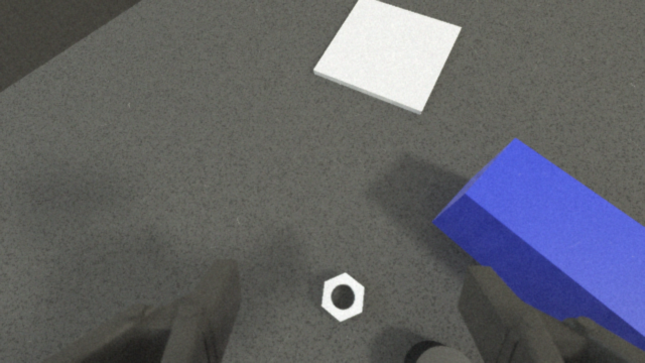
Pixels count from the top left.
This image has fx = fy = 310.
In tool terms, how much left/right and up/down until the tool tip points at the nut? Give it in meters.
Answer: 0.012 metres to the right and 0.068 metres down should do it.
How far does the hand need to go straight ahead to be even with the nut? Give it in meters.
Answer: Close to 0.063 metres.
From the tips of the fingers, how far forward along the approach axis is the block at (x=552, y=241)? Give it in meters.
Answer: About 0.044 metres.
How far should the end effector advance along its axis to be level with the tile at (x=388, y=53)? Give it in meters.
Answer: 0.217 metres forward.
